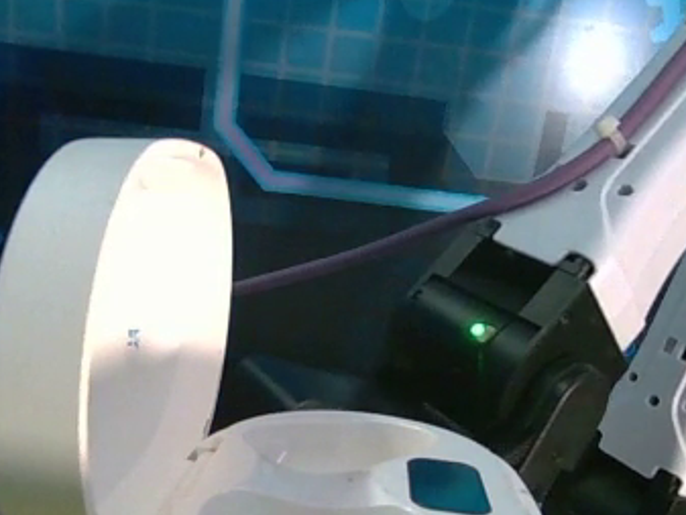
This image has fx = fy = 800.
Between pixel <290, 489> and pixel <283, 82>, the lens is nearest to pixel <290, 489>.
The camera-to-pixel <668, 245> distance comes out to 31cm.
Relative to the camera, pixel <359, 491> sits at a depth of 8cm.
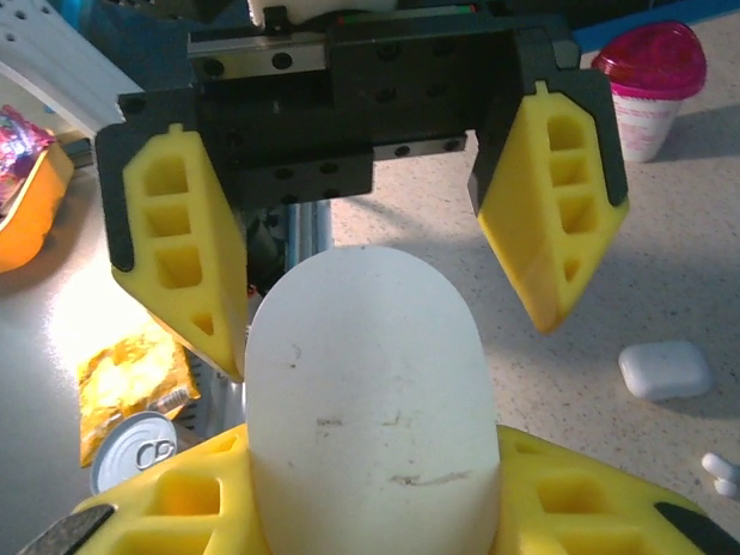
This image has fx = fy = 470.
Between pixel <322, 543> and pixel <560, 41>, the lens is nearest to pixel <322, 543>.
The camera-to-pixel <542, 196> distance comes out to 12cm.
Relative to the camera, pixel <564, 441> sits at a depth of 36cm.
